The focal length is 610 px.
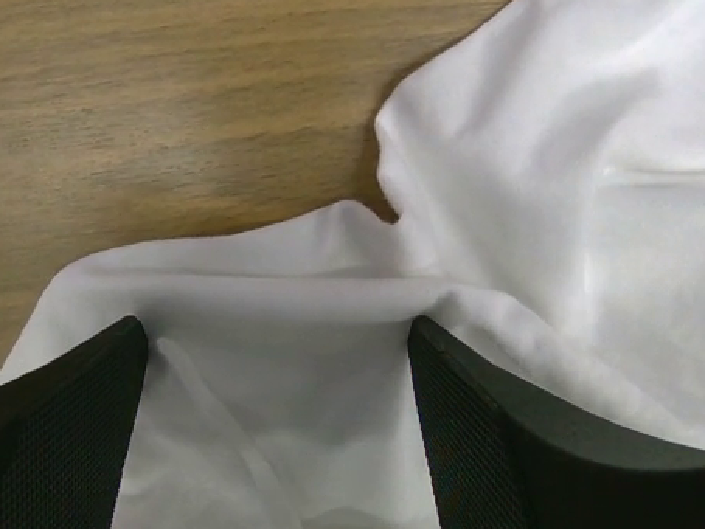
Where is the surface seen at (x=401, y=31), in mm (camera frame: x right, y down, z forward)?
(11, -54, 142)

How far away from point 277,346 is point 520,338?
6.0 cm

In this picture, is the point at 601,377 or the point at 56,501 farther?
the point at 601,377

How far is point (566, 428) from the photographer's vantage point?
0.270 feet

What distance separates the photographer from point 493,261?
15.1 centimetres

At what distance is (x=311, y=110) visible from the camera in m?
0.143

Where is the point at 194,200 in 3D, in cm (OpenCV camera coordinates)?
(-3.8, -1.5, 14.4)

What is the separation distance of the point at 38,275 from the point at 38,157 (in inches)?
1.13

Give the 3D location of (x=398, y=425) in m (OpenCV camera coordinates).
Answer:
(0.011, 0.041, 0.158)

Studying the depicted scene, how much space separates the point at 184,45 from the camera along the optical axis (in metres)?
0.136

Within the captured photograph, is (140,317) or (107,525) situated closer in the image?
(107,525)

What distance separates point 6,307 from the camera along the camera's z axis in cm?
14.3

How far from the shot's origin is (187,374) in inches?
5.85

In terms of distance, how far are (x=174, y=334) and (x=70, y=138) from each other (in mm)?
52

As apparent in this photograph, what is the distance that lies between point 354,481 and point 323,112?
95mm

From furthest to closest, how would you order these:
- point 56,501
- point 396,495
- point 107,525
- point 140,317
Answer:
point 396,495
point 140,317
point 107,525
point 56,501

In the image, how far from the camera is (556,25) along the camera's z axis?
0.146m

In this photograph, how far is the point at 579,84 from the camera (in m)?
0.150

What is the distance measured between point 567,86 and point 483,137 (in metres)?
0.025

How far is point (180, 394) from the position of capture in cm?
14.9

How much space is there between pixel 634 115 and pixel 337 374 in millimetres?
97

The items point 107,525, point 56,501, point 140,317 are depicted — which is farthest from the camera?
point 140,317
